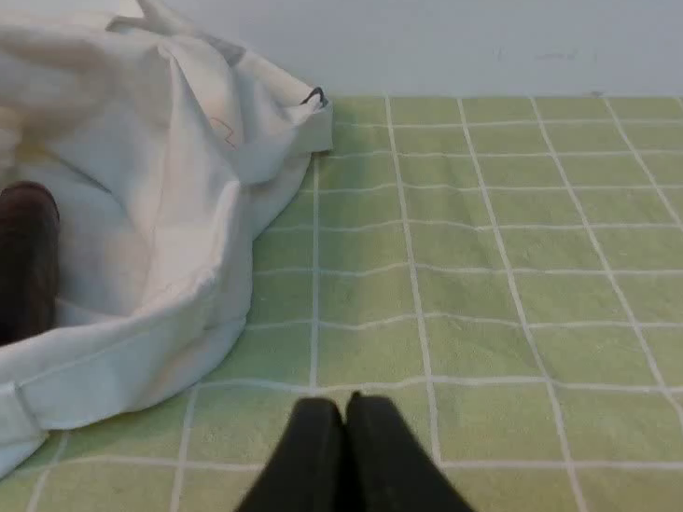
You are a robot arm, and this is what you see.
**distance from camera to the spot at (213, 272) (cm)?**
32.8 centimeters

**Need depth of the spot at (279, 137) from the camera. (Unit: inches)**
17.4 inches

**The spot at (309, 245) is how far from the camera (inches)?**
16.9 inches

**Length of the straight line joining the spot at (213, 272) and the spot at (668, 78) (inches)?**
15.2 inches

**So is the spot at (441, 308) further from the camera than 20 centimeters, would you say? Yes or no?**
Yes

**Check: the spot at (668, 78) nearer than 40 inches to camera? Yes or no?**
Yes

